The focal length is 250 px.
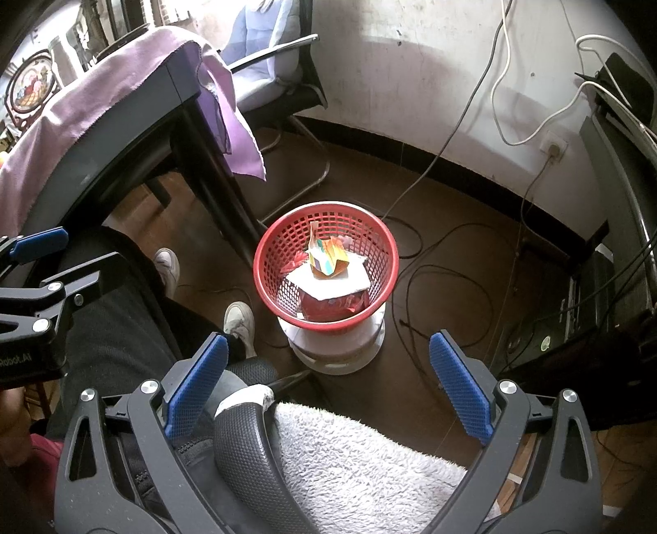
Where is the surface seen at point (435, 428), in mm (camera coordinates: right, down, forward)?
(317, 494, 596)

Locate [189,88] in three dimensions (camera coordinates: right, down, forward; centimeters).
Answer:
(-18.1, -22.5, 23.2)

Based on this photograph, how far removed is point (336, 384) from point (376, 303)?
0.451 m

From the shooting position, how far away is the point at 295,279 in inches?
14.64

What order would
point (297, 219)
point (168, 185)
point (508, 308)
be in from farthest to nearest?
point (168, 185), point (508, 308), point (297, 219)

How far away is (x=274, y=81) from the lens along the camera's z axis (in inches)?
22.33

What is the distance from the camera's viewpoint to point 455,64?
1.845 feet

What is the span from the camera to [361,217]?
16.09 inches

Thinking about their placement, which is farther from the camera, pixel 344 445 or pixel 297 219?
pixel 297 219

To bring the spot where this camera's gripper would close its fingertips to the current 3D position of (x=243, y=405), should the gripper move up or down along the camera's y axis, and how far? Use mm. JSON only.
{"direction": "down", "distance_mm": 50}

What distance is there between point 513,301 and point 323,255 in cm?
76.8

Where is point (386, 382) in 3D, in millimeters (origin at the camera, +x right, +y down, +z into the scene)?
(165, 345, 667)

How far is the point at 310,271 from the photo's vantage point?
0.382 m

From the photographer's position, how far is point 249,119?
61.2 cm

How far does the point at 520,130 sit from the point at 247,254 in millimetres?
960

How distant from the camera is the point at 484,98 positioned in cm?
59.6

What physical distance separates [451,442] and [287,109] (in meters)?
1.132

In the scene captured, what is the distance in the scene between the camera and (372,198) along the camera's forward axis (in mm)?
977

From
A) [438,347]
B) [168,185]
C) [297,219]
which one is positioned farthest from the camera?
[168,185]

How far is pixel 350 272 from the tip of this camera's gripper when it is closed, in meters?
0.260

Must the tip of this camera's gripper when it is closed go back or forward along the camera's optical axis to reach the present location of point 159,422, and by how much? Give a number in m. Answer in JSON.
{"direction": "back", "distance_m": 0.078}

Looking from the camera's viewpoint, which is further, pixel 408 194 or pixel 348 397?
pixel 408 194

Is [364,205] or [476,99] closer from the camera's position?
[476,99]

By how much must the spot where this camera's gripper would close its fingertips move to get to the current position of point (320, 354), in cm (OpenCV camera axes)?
(-2.1, 14.9, 36.7)

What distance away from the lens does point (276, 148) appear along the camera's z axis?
3.874 feet

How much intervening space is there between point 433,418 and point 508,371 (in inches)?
10.22

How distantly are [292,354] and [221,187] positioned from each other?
54.0 centimetres
